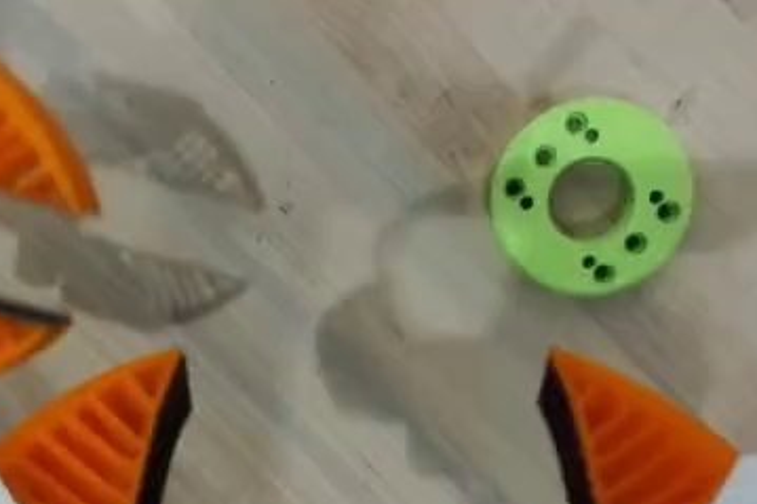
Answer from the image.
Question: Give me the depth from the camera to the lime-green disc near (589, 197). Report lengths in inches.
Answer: I'd estimate 14.5 in.

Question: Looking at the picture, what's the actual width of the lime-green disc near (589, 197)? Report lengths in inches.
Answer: I'd say 3.5 in.

